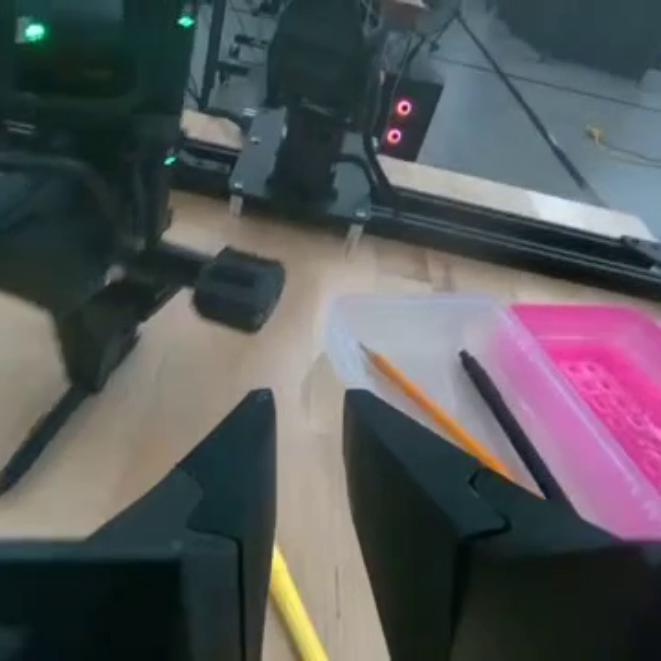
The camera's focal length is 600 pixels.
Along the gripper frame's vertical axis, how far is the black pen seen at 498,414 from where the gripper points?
Down: 12.8 cm

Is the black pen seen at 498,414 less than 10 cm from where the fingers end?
Nope

